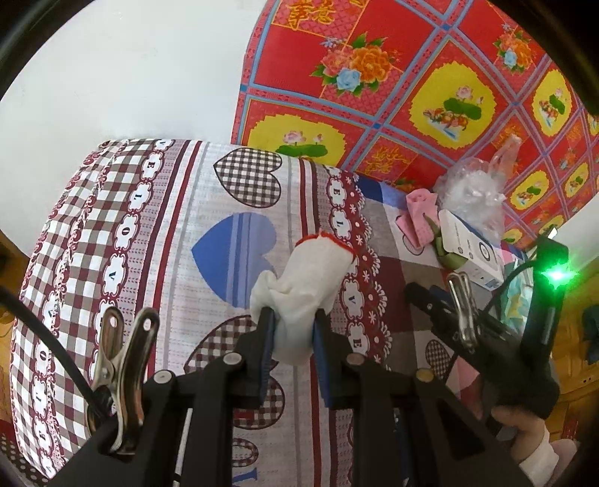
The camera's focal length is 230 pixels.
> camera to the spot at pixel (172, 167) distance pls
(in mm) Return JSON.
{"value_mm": 195}
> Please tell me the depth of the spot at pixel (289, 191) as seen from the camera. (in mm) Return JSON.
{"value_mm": 222}
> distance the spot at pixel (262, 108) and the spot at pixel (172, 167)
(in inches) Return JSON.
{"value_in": 4.2}
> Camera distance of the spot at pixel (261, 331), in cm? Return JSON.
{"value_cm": 8.8}
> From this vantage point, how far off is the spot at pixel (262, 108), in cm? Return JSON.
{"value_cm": 19.3}
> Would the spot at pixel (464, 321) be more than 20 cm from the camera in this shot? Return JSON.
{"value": false}
